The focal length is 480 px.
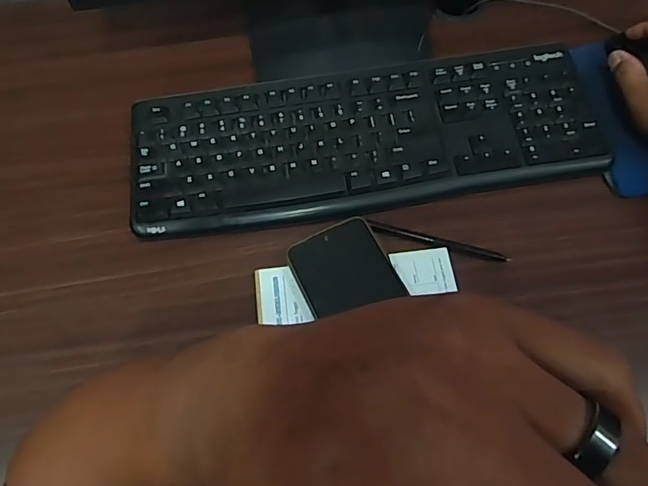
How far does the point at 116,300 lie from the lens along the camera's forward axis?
42.3cm

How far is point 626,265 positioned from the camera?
420 mm

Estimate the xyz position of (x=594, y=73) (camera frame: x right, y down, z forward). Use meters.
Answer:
(0.277, -0.174, 0.496)

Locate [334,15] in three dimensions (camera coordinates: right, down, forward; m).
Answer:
(0.012, -0.249, 0.528)

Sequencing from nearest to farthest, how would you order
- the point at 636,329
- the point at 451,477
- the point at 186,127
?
the point at 451,477 → the point at 636,329 → the point at 186,127

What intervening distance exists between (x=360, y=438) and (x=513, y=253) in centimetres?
37.3

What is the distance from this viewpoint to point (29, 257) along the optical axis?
44.1cm

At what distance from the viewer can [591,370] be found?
119 mm

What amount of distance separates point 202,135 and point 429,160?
21.4cm

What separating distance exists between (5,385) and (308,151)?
0.322 m

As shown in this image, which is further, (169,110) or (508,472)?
(169,110)

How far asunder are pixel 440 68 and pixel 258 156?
0.203 metres

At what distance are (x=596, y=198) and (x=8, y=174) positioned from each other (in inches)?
22.48

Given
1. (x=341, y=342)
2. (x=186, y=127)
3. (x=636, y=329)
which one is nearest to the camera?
(x=341, y=342)

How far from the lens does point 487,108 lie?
46.2 cm

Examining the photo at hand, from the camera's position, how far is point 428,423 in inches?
3.71

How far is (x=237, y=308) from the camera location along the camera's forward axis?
40.7cm

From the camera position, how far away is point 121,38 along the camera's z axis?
21.22 inches

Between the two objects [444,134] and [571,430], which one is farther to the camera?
[444,134]

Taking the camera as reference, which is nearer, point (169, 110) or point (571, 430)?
point (571, 430)

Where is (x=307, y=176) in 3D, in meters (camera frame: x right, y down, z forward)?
(-0.015, -0.061, 0.442)

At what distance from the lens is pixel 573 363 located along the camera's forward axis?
0.120 m

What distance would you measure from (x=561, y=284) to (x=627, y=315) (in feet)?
0.180
